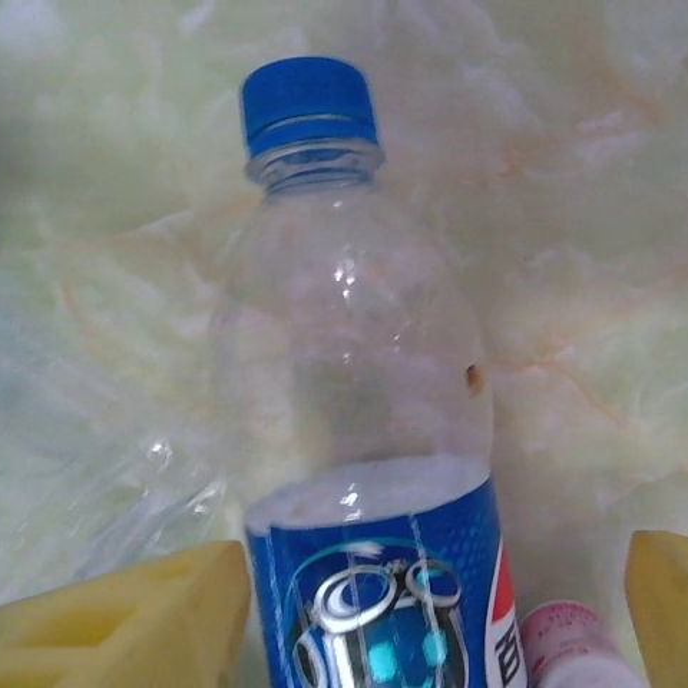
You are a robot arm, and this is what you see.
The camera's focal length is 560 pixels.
Query: Are the fingertips left or right of the bottle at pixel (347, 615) from this viewpoint?
Result: right
Query: Horizontal centring check: should the red-and-white label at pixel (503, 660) move left or right, with the camera held still?
Result: left
